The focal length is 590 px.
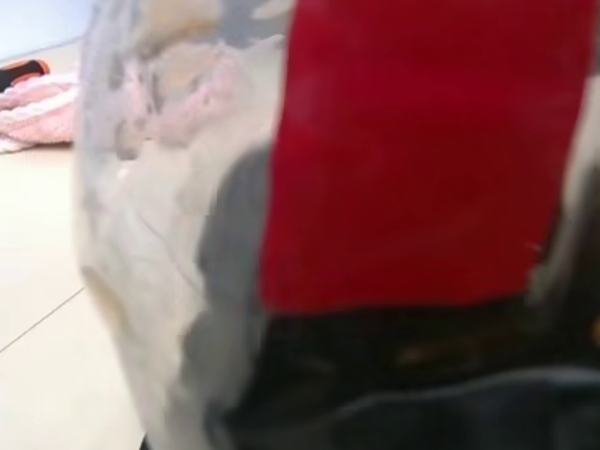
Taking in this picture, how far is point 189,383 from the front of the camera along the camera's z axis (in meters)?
0.103

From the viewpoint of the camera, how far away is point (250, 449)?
8.2 cm

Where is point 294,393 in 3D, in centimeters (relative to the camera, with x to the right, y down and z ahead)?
(-0.1, 2.3, 8.0)

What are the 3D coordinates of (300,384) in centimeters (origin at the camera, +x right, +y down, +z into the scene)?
(0.0, 2.2, 8.2)

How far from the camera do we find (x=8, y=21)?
700 mm

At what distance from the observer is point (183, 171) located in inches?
8.18

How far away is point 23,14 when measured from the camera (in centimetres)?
71.4

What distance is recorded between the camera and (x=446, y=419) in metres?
0.068

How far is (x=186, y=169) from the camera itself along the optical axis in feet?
0.678

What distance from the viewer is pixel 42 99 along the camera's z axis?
18.23 inches

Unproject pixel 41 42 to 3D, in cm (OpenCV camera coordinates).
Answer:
(-31.5, -22.4, 73.7)

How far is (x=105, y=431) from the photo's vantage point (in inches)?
8.68
